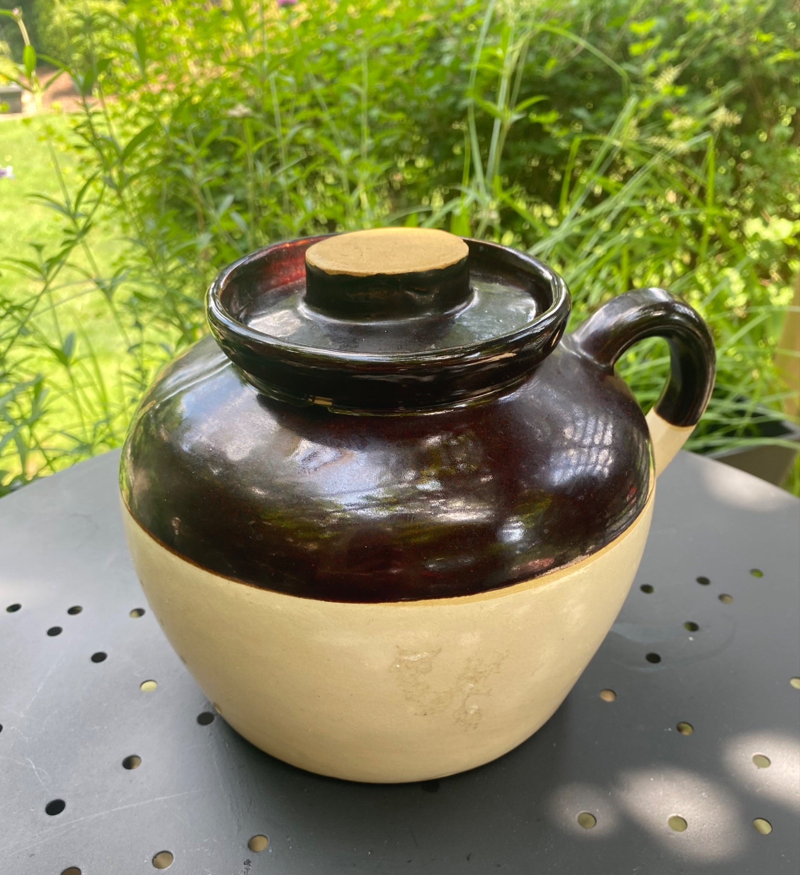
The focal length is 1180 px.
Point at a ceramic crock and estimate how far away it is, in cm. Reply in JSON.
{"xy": [401, 495], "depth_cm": 34.9}
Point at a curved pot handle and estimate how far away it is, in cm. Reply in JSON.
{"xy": [683, 358], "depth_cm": 43.8}
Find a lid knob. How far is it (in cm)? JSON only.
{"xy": [388, 273], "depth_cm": 37.9}
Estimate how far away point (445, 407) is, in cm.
36.3
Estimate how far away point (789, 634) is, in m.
0.49
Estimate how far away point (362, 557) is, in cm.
34.6
